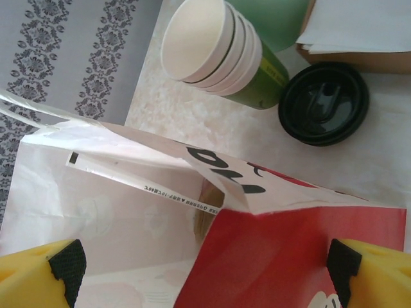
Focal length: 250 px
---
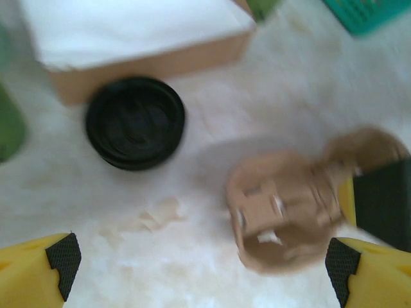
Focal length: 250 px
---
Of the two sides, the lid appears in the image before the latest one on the right.
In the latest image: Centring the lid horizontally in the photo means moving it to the right.
